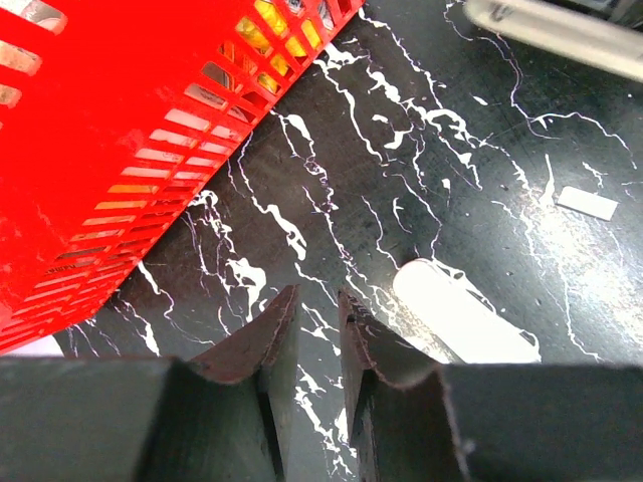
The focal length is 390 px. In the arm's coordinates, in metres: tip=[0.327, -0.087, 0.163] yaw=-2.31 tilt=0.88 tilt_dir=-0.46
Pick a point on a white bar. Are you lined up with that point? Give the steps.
White bar: at (457, 321)
Where the gripper would land, going straight down: (385, 265)
Offset right in the picture ≈ 0.052 m
Offset up in the picture ≈ -0.029 m
Picture right, in the arm's axes = (cos(yaw), sin(yaw)) = (cos(-2.31), sin(-2.31)) = (-0.674, -0.739)
Picture up, in the arm's axes = (-sin(yaw), cos(yaw)) = (0.739, -0.674)
Move = offset right × picture right + offset up × picture up = 0.052 × (-0.674, -0.739) + (-0.029) × (0.739, -0.674) = (-0.056, -0.019) m
Goal = tip + move = (0.327, -0.087) + (-0.056, -0.019) = (0.271, -0.106) m
Distance to move = √((-0.056)² + (-0.019)²) = 0.059 m
Lined up (within 0.02 m)? 0.059 ≥ 0.02, so no
